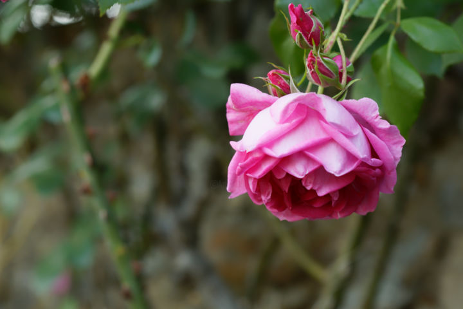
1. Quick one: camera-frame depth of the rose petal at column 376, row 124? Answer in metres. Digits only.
0.308
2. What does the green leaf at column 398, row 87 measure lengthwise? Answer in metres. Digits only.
0.051
